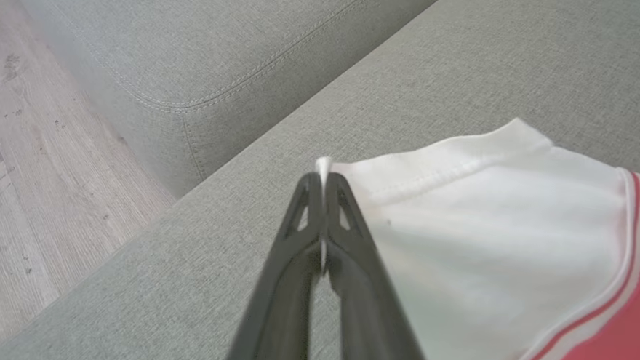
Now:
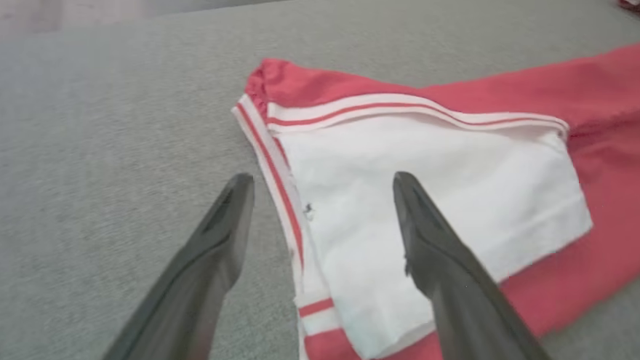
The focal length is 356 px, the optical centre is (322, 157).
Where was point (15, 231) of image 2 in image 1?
out of view
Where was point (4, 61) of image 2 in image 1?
out of view
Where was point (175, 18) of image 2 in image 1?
[197, 262]
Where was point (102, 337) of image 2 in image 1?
out of view
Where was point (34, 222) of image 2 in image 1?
out of view
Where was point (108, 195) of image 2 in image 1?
out of view
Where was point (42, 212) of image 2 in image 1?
out of view
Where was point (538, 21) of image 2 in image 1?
out of view
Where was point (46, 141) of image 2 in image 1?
out of view
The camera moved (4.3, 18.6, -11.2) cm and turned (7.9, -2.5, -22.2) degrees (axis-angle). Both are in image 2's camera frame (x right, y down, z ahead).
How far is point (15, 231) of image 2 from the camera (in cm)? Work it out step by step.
In image 1: out of view, so can't triangulate
Estimated depth ≈ 16.0 cm
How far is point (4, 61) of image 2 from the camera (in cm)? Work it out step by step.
In image 1: out of view, so can't triangulate
Estimated depth ≈ 25.8 cm
